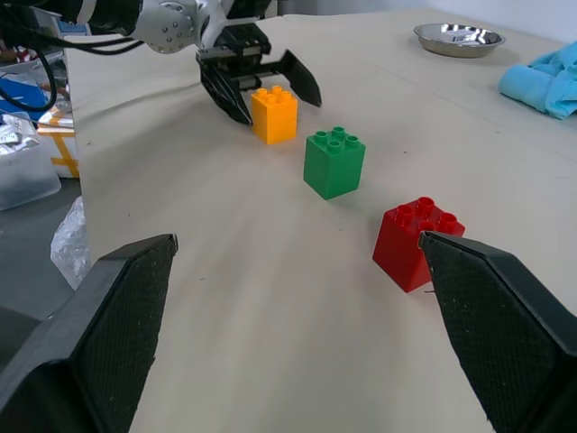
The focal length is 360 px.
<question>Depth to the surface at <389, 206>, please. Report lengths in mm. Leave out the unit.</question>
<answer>257</answer>
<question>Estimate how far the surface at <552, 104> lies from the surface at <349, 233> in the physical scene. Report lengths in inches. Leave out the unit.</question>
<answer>12.1</answer>
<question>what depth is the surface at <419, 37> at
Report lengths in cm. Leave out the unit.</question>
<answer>57.2</answer>
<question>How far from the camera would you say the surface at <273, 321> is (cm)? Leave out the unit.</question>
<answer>18.1</answer>
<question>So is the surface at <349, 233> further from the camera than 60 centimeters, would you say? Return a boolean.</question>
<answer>false</answer>
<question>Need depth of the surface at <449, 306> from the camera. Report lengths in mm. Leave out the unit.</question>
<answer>89</answer>
